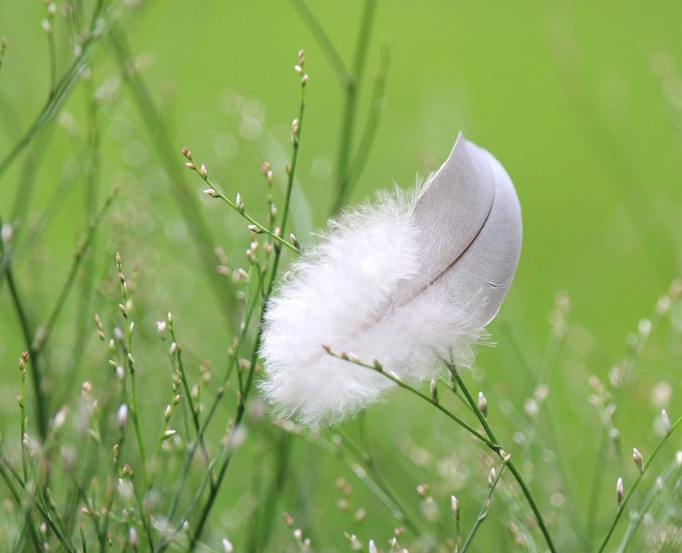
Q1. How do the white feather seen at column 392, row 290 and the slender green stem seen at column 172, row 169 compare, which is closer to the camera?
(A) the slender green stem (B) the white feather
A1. (B)

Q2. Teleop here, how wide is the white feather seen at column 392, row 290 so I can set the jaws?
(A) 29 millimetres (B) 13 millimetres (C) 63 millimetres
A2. (A)

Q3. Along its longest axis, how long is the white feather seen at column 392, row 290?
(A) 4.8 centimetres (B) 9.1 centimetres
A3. (A)

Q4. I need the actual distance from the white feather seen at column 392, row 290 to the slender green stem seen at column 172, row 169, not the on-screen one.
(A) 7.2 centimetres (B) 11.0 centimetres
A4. (B)

